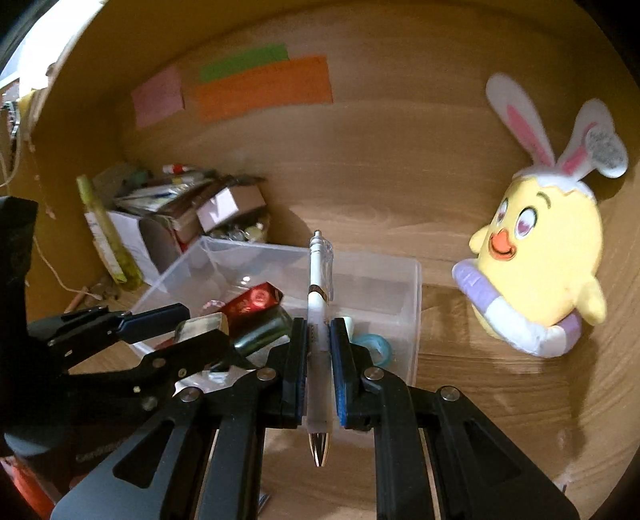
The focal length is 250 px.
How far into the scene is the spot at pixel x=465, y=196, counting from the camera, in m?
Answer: 0.260
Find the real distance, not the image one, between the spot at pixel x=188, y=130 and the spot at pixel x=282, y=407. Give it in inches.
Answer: 16.5
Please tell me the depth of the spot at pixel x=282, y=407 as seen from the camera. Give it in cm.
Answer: 6.8
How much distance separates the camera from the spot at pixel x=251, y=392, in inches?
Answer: 2.7
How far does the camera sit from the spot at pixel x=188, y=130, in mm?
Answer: 322
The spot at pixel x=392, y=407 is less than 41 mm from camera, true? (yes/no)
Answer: No
